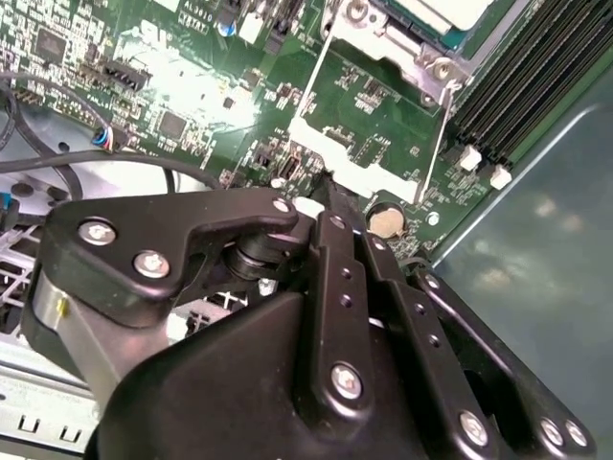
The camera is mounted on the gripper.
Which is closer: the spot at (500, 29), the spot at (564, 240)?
The spot at (500, 29).

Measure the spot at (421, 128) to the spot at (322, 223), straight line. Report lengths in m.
About 0.10 meters.

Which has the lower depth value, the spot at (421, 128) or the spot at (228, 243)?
The spot at (228, 243).

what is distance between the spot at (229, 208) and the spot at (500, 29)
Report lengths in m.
About 0.15 meters.

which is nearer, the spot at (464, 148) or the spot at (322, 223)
The spot at (322, 223).

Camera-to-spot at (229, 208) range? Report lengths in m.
About 0.10 meters.

